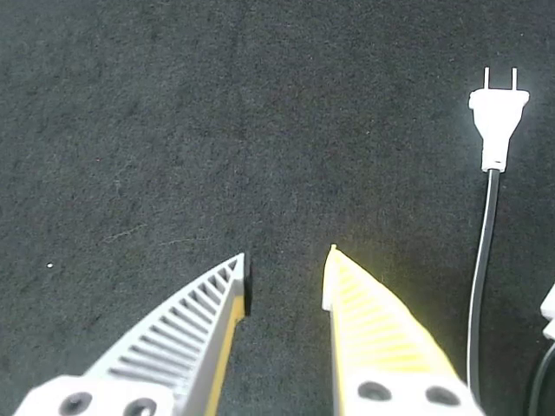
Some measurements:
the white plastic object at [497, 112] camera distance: 7.4 inches.
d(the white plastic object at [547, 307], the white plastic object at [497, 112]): 3.6 inches.
